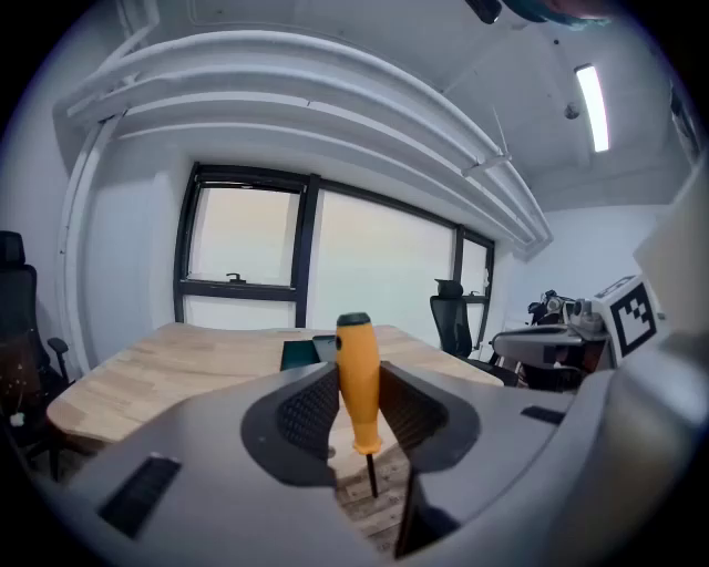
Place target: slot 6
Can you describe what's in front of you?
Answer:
My gripper is holding an orange-handled screwdriver in a white room with a wooden table, dark-framed windows, black office chairs and large white pipes overhead.
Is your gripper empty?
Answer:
No, it isn't.
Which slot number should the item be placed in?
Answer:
It should be placed in slot 6.
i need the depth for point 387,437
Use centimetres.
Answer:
26.8
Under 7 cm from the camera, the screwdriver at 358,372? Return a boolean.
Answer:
False
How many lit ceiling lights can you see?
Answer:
There is one lit ceiling light.
